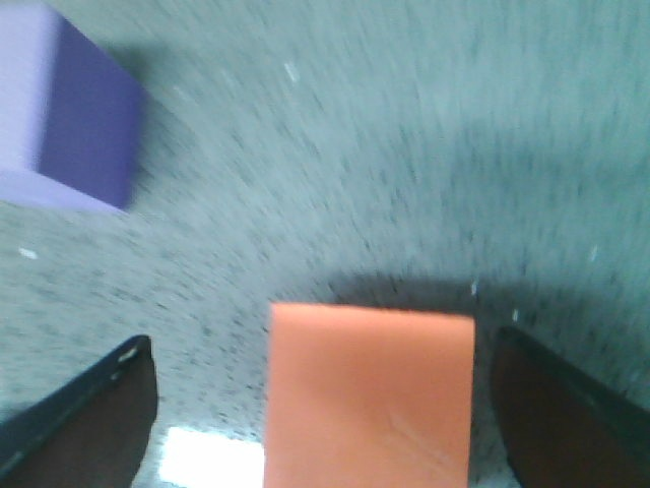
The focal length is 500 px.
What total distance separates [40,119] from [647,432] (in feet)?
0.636

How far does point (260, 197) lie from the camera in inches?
8.86

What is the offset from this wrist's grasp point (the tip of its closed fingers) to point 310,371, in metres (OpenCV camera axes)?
(-0.006, 0.009, 0.029)

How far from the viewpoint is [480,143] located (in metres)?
0.212

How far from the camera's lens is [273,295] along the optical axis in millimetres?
215

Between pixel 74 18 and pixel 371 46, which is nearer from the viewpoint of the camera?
pixel 371 46

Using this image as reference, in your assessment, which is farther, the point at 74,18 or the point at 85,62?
the point at 74,18

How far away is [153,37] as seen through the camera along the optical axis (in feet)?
0.821

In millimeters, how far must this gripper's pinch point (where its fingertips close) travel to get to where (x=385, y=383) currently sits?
31

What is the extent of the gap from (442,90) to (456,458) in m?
0.150

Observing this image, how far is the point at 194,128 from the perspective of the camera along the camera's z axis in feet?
0.780

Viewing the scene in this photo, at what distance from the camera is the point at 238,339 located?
21.4cm

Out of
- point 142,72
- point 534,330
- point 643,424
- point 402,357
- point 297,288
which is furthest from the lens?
point 142,72

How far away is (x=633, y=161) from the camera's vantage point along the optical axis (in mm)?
199

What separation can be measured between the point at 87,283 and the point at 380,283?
134mm

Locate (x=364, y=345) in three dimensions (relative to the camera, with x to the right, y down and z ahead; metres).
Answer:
(0.012, 0.033, 0.144)

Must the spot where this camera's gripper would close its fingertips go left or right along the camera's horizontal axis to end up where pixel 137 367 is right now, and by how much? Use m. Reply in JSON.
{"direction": "left", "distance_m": 0.040}

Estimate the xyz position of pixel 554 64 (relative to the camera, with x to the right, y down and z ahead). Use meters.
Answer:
(0.098, -0.071, 0.213)

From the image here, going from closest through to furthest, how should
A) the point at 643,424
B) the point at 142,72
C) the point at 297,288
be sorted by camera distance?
the point at 643,424, the point at 297,288, the point at 142,72

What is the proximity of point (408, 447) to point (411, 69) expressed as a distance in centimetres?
15.9

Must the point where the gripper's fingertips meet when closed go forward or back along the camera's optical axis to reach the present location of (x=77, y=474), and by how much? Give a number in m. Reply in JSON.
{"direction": "back", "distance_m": 0.036}

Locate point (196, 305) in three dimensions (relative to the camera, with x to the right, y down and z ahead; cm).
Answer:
(-5.5, 3.2, 22.0)

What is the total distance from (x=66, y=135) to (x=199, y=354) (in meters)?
0.102

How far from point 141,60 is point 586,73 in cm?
20.3

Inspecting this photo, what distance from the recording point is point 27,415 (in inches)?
3.18

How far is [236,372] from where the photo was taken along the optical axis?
21.1 centimetres

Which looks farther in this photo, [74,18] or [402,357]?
[74,18]
